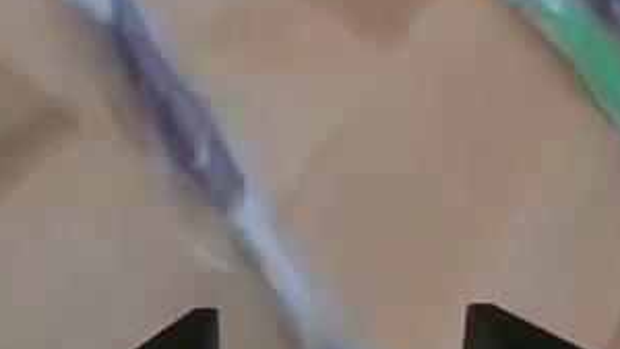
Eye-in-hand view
**Question:** What's the distance from my viewpoint to the single wrapped toothbrush located at 205,172, in inches? Roughly is fine.
**Answer:** The single wrapped toothbrush located at 205,172 sits about 6 inches away.

**Question:** Along the viewing direction, how far away is the point at 40,228, in inches? Roughly is fine.
**Answer:** The point at 40,228 sits about 5 inches away.

**Question:** Nearer to camera: the point at 209,58, or the point at 98,265?
**Answer:** The point at 98,265 is the nearer one.

**Question:** How far does the point at 308,193 lie from the point of view of this shot, in inches? Roughly is fine.
**Answer:** Roughly 6 inches from the viewpoint.

**Question:** Hey, which is nearer the camera, the point at 286,145 or the point at 96,333?
**Answer:** The nearer one is the point at 96,333.

**Question:** What's the depth of the point at 176,40 in this frame, in inches? Roughly is fine.
**Answer:** It's roughly 6 inches from the lens.

